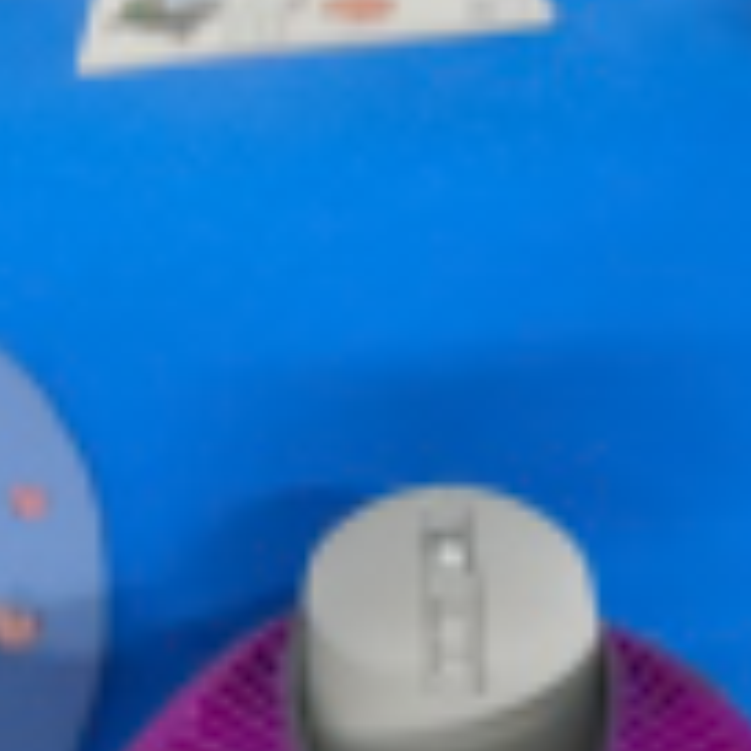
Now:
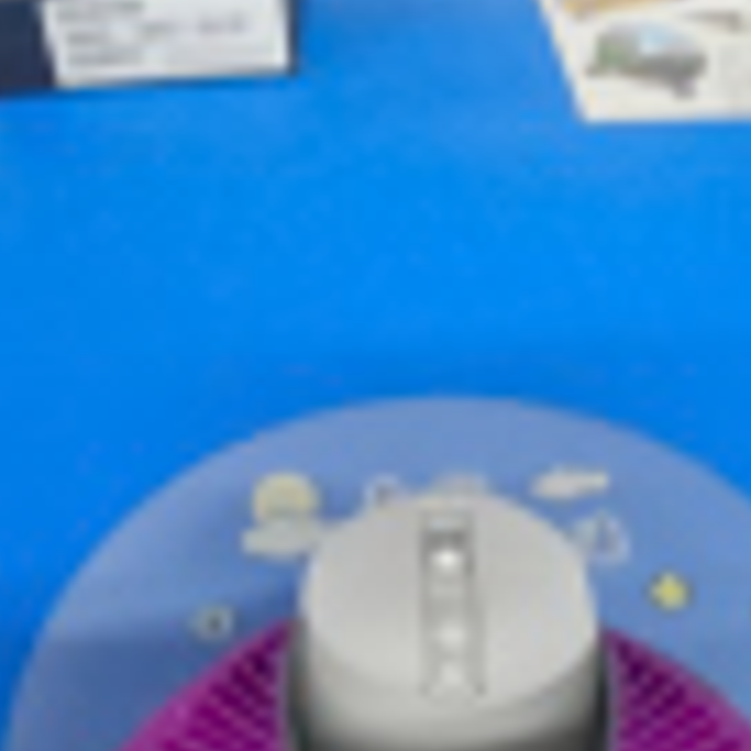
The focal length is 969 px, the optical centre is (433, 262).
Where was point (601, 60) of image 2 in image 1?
[123, 15]
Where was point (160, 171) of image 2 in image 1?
out of view
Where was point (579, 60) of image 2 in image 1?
[103, 17]
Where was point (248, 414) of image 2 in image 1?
out of view
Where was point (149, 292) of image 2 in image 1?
out of view
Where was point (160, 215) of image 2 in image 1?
out of view
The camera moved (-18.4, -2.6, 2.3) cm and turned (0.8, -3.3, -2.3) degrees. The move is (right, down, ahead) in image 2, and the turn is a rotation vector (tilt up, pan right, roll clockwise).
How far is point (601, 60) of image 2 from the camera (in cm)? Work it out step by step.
In image 1: (123, 15)
Lens distortion: too large to triangulate
Depth ≈ 40.4 cm
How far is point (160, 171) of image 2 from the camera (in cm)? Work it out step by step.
In image 1: out of view, so can't triangulate
Depth ≈ 35.5 cm
